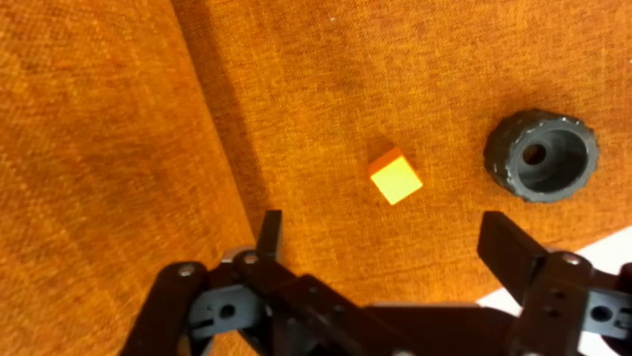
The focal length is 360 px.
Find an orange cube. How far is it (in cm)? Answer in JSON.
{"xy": [396, 179], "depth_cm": 23.5}
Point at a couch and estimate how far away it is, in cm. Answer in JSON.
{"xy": [316, 99], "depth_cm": 24.8}
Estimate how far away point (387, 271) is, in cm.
28.3
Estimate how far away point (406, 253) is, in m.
0.278
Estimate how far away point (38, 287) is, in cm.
12.1
